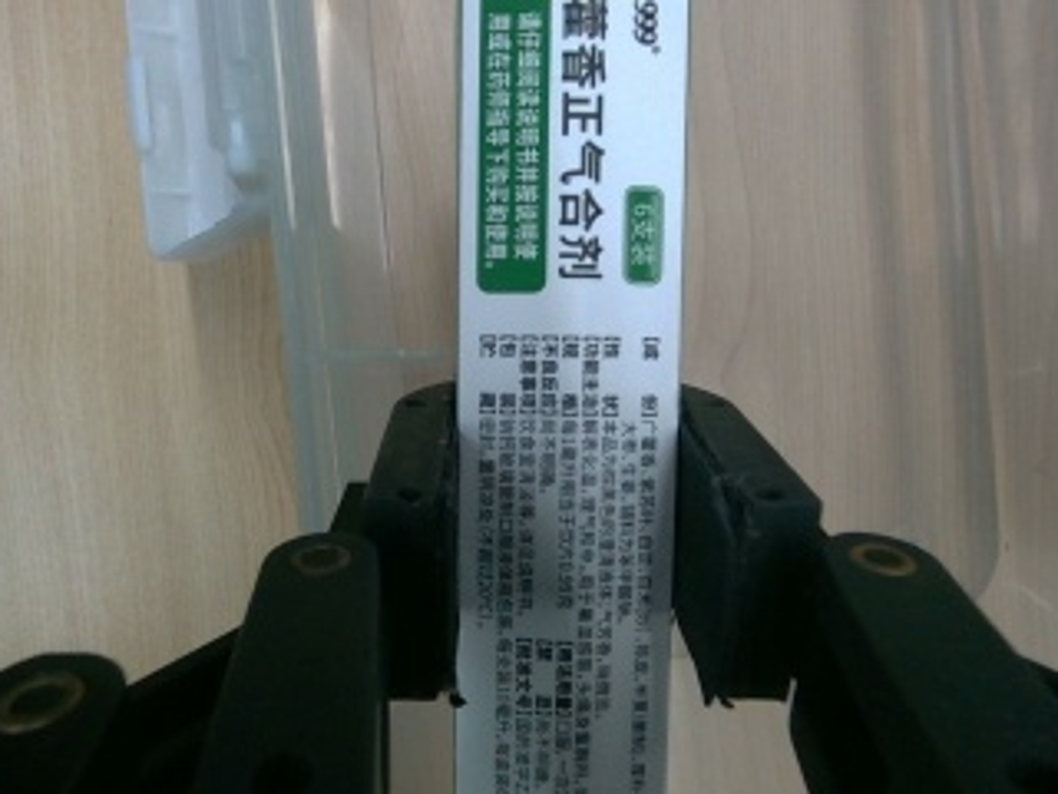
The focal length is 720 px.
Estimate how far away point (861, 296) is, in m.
0.211
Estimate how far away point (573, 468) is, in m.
0.093
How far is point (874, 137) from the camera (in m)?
0.210
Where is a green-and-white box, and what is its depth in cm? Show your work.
Location: (570, 64)
Edges: (462, 396), (677, 397)
Apparent size = sqrt((677 - 462)^2 + (397 - 396)^2) = 215 px
Real size ≈ 2.8 cm
Depth = focal length * real size / apparent size = 720 * 2.8 / 215 = 9.4 cm
